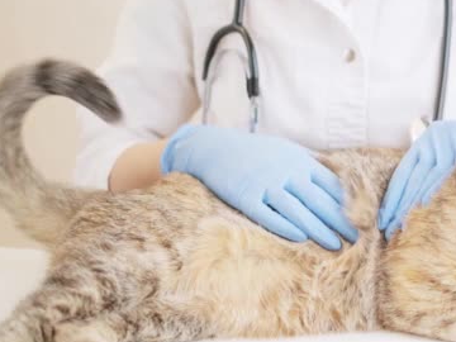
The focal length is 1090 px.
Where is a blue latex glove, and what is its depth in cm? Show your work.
Location: (265, 180)
Edge pixels: (171, 137), (356, 231)
Apparent span = √((356 − 171)² + (231 − 137)²) = 208 px
True span ≈ 18.0 cm
Depth = focal length × true span / apparent span = 1090 × 18.0 / 208 = 94.3 cm
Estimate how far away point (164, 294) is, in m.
0.872
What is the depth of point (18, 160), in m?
0.940
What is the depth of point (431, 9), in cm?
109.9
